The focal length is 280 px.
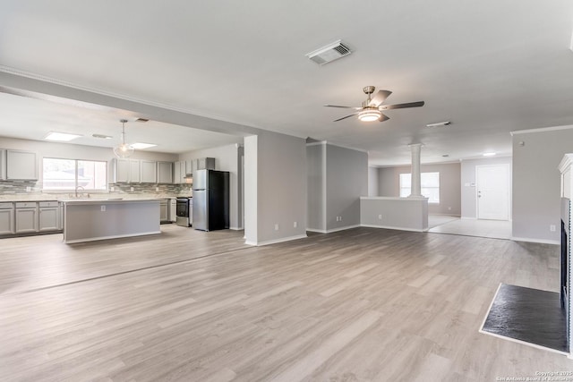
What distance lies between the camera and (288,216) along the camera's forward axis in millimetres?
6238

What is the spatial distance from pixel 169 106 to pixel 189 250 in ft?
8.60

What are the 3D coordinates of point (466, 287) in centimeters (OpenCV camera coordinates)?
(208, 111, 319)

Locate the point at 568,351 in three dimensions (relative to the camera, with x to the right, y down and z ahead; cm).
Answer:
(196, 112, 193)

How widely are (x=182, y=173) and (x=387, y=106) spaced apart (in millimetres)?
8083

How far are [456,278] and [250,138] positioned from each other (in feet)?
14.0

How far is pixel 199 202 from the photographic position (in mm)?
8000

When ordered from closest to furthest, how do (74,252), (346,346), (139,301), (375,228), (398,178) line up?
(346,346) < (139,301) < (74,252) < (375,228) < (398,178)

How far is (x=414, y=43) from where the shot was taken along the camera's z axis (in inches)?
97.4

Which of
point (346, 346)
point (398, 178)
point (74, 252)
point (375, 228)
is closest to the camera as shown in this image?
point (346, 346)

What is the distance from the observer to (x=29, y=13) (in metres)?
2.06

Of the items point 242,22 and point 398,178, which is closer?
point 242,22

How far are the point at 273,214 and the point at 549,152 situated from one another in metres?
5.78

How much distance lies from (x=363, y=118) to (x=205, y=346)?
119 inches

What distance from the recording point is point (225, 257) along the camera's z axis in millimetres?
4680

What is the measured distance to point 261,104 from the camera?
4.22 m

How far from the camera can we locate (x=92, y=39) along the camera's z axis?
2.42 metres

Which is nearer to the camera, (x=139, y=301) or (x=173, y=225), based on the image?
(x=139, y=301)

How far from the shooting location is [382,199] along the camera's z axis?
8.30 metres

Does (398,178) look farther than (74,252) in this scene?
Yes

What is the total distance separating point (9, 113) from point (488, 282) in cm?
783

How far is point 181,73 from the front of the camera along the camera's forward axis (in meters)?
3.14

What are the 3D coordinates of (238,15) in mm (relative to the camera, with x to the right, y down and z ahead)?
(-363, -1331, 2100)
